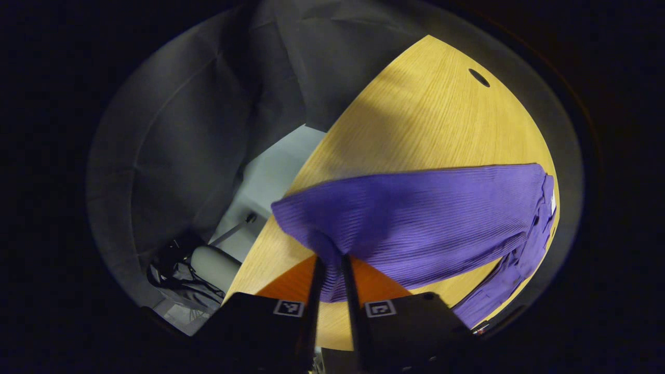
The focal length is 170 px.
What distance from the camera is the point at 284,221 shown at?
0.137 meters

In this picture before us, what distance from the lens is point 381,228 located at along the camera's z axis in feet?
0.453

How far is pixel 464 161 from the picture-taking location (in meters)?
0.144

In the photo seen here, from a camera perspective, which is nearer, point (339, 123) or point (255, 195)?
point (339, 123)

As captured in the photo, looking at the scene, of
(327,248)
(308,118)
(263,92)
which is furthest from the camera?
(308,118)

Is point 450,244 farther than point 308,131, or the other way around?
point 308,131

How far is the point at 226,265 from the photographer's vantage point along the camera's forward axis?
358 millimetres

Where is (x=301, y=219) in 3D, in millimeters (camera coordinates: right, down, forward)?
(-26, 27, 137)

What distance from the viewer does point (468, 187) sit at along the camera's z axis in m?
0.140

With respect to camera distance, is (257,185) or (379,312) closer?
(379,312)

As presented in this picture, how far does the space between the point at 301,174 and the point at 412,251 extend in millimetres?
133

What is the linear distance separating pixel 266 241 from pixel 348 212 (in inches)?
3.22

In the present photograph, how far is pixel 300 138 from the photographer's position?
0.917 m

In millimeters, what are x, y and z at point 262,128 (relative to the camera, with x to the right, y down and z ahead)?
(-309, -320, 644)

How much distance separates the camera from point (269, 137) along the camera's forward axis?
28.33 inches

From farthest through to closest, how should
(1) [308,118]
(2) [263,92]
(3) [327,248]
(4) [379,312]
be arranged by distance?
(1) [308,118]
(2) [263,92]
(3) [327,248]
(4) [379,312]

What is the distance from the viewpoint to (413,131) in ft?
0.469

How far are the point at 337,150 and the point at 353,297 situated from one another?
12.7 cm

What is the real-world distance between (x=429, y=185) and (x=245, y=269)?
8.25 inches

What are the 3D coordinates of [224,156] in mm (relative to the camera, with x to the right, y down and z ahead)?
(-395, -146, 507)

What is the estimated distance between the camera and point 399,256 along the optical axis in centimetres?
13.7

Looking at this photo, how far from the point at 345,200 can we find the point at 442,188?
0.100m

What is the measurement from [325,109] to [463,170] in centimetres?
77.4
